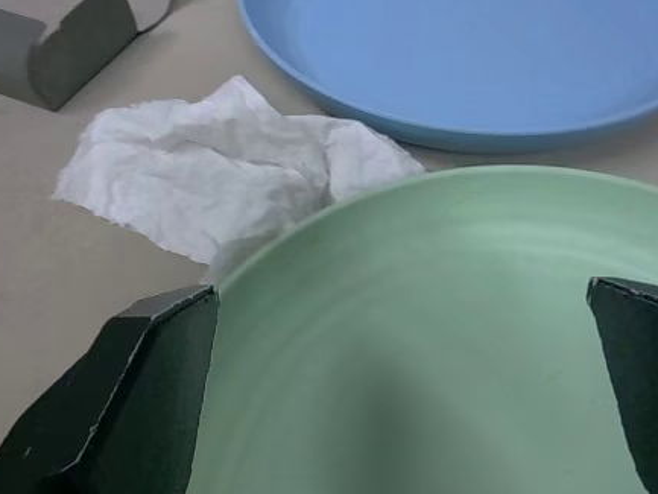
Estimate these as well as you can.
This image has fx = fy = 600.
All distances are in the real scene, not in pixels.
measured distance the point at (12,108) to the point at (22,49): 0.9 inches
which farther the point at (167,452) or the point at (538,341): The point at (538,341)
the point at (508,351) z-depth: 5.9 inches
Distance (the point at (167,452), the point at (508,351)): 3.8 inches
depth order the point at (12,108) vs the point at (266,274) - farther: The point at (12,108)
the point at (637,44) range from camera: 8.7 inches
